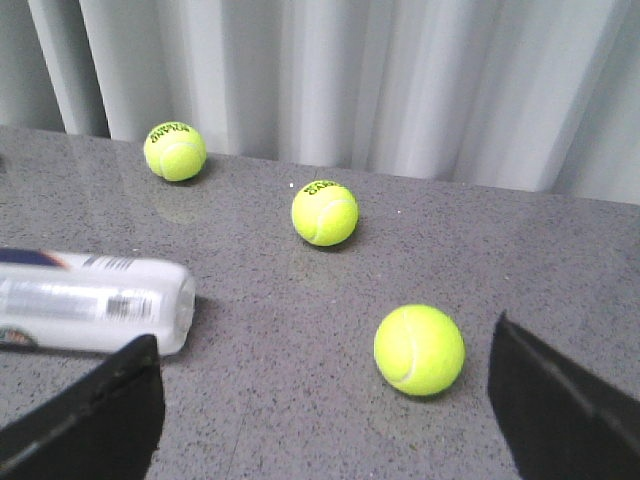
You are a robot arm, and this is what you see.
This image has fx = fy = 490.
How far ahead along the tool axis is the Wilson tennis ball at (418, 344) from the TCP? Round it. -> Looks like 0.20 m.
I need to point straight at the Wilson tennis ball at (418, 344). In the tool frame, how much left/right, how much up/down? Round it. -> The gripper should go 0.07 m right and 0.13 m down.
